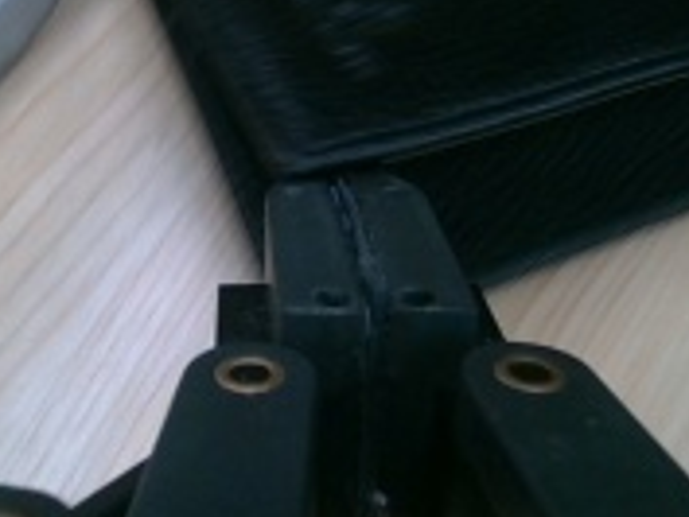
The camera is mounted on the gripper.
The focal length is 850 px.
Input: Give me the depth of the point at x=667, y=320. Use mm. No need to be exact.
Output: 156 mm
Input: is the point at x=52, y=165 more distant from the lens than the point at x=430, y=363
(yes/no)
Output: yes
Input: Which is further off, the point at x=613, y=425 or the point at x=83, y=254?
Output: the point at x=83, y=254
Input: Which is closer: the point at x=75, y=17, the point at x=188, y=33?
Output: the point at x=188, y=33
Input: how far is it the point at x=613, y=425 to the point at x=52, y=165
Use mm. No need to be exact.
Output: 111 mm
